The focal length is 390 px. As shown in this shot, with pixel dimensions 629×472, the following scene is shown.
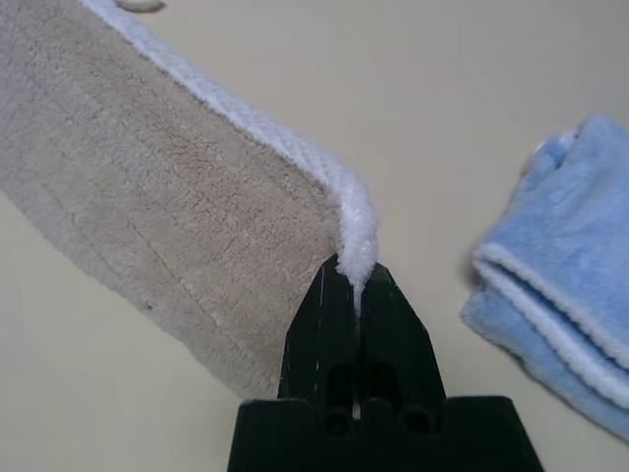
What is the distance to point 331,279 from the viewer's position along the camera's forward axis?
0.353 feet

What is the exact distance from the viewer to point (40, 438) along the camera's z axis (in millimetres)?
145

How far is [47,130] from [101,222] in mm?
53

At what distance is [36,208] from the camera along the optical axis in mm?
170

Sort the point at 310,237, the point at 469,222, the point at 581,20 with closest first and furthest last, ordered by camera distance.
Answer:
1. the point at 310,237
2. the point at 469,222
3. the point at 581,20

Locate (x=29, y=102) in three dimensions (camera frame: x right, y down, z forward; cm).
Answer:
(-12.9, -6.1, 17.7)

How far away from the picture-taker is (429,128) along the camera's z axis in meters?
0.243

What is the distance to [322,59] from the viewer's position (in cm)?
25.1

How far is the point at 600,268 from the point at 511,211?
0.165 ft

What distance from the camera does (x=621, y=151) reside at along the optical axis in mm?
203

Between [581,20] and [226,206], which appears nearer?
[226,206]

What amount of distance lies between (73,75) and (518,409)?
0.848ft

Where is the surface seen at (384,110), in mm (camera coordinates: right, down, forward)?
(48, -79, 242)

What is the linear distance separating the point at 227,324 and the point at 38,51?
15.6cm

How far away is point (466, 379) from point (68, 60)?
23.7 cm

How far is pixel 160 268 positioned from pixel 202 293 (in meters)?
0.021

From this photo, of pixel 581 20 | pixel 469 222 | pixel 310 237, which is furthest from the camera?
pixel 581 20

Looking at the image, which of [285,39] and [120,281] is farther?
[285,39]

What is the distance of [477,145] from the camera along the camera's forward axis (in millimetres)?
245

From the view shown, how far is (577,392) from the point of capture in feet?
0.540

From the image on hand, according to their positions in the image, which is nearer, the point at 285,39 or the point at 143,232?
the point at 143,232

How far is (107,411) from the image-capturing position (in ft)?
0.499

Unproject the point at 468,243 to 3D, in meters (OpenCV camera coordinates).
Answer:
(0.089, 0.004, 0.213)
